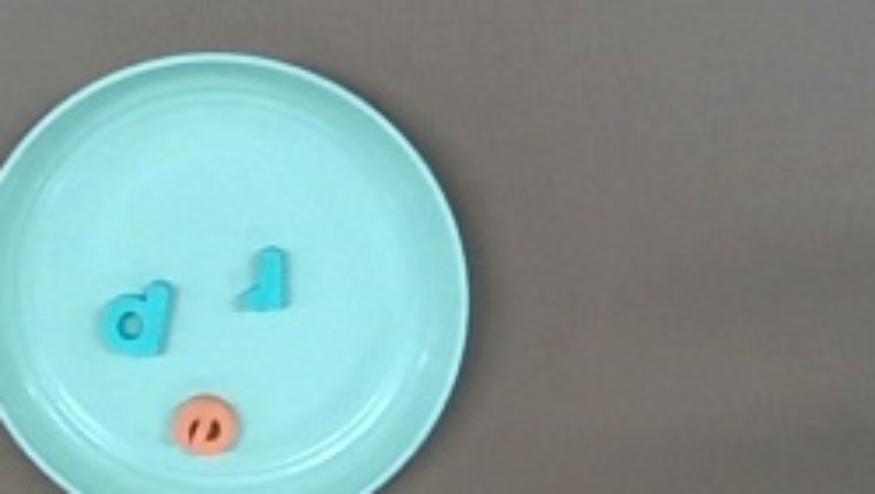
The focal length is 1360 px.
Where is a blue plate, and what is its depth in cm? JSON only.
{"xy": [215, 278], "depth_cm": 55.7}
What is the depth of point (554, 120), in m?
0.549
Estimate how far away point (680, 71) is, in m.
0.545
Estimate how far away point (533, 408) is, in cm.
57.8
